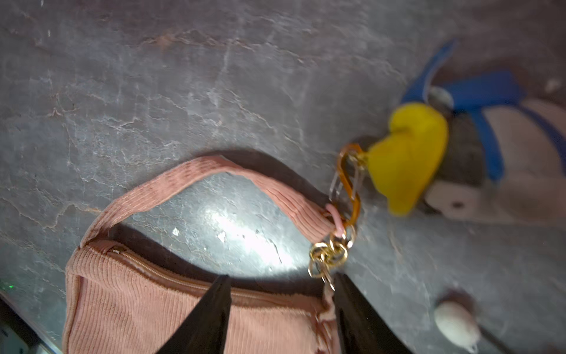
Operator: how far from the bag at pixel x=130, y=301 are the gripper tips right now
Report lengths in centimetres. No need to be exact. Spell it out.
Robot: eighteen centimetres
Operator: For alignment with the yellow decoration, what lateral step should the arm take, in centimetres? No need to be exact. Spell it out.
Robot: right: six centimetres
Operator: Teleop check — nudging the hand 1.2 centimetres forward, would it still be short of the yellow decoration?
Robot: yes
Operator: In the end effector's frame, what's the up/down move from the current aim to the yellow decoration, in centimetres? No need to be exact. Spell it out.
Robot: up: five centimetres
